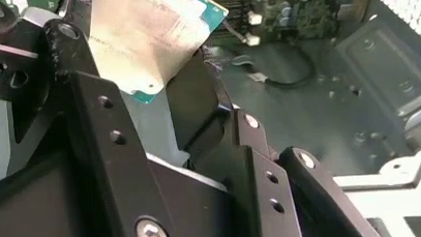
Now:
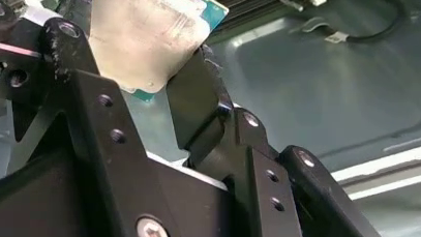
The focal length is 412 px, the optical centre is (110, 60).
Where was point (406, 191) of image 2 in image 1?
hidden
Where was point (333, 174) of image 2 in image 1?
hidden
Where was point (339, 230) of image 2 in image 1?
on the gripper
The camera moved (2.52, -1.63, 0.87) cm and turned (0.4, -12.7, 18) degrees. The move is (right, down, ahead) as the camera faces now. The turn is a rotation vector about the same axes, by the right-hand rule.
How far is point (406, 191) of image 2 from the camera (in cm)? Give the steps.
In image 1: hidden, so can't triangulate
Depth ≈ 20.1 cm
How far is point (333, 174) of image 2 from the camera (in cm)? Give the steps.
In image 1: hidden, so can't triangulate
Depth ≈ 19.7 cm
